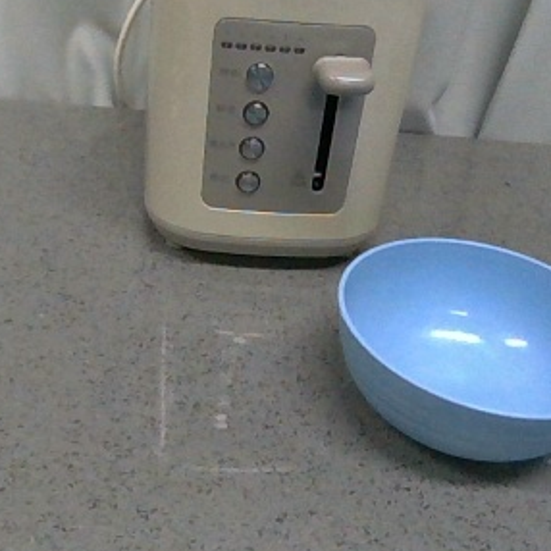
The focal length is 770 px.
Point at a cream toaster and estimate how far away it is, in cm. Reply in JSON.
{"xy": [286, 0], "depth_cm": 40.0}
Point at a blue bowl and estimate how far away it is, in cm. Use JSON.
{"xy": [486, 353], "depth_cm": 41.9}
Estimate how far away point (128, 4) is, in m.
0.668
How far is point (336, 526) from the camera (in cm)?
32.6
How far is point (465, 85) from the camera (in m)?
0.689
